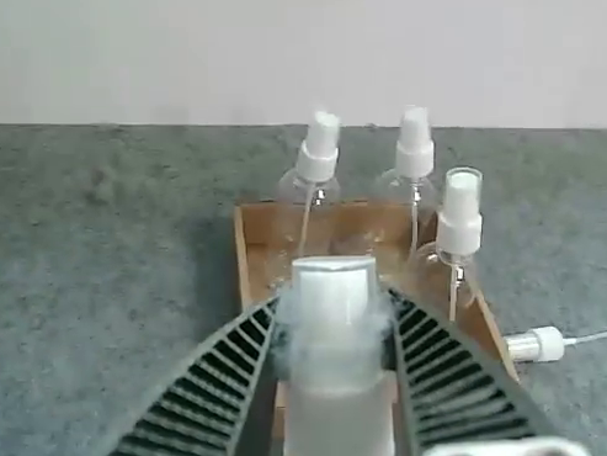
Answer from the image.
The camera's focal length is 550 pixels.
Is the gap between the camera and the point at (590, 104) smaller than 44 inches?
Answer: yes
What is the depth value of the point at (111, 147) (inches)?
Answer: Depth: 18.3 inches.
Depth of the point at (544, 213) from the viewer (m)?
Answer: Looks like 0.478 metres.
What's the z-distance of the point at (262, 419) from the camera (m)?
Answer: Maybe 0.107 metres.
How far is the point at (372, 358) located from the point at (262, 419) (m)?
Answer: The distance is about 0.026 metres.
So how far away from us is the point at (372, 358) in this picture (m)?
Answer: Around 0.117 metres.
